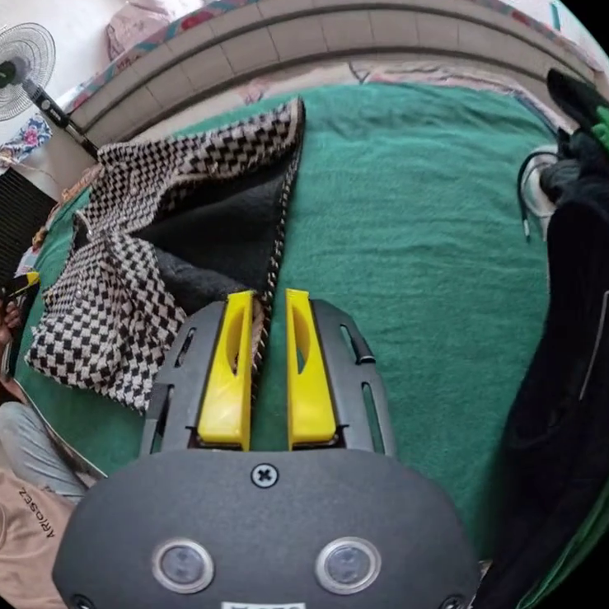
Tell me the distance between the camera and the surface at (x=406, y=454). 0.178m.
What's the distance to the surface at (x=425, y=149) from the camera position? 0.277m.
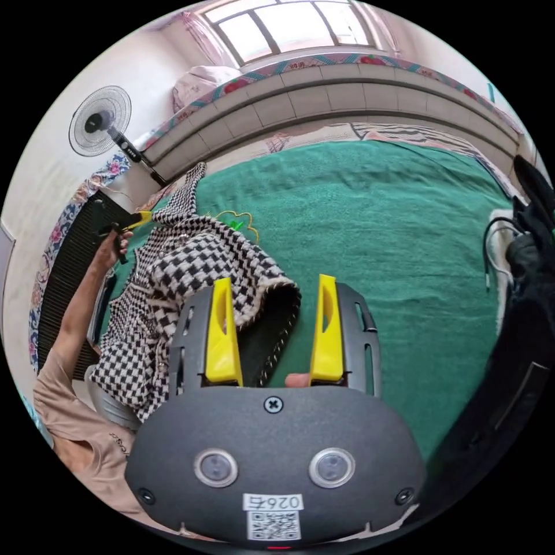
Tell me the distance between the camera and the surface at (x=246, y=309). 0.228m.
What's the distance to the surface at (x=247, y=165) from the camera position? 0.431m.
